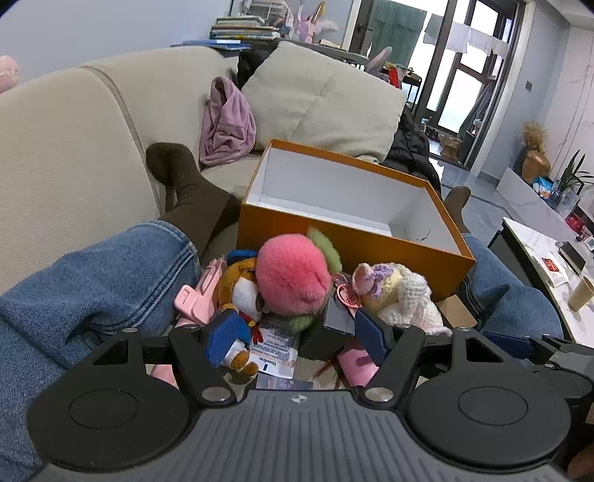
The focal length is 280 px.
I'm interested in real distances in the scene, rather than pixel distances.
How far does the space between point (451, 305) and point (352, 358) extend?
169mm

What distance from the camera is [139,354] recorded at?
71 mm

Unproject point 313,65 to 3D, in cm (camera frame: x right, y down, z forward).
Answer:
(4.2, -51.4, 66.2)

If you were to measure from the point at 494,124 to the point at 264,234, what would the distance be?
9.860ft

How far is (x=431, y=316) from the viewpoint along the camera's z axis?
255 mm

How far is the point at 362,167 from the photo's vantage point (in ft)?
1.470

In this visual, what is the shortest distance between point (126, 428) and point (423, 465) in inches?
2.37

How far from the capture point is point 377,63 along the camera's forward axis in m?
1.365

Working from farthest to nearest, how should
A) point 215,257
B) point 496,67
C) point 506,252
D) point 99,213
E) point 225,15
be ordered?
point 496,67
point 225,15
point 506,252
point 215,257
point 99,213

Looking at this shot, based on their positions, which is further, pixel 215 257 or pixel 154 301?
pixel 215 257

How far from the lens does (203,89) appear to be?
0.584 meters

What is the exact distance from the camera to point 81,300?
0.471 feet

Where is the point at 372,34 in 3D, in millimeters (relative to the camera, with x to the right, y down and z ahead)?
(678, -1940, 1915)

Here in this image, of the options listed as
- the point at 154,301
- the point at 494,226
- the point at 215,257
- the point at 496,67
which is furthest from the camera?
the point at 496,67

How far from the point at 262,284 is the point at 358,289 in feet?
0.299

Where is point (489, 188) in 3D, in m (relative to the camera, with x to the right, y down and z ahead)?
(1.986, -0.610, 2.336)

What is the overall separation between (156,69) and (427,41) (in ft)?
10.451

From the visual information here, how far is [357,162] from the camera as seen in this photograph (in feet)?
1.458

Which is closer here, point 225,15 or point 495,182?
point 225,15

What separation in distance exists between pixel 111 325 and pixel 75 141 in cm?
26.4

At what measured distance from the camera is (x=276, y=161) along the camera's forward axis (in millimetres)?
452

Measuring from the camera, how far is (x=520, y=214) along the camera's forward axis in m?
1.985

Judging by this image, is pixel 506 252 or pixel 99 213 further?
pixel 506 252
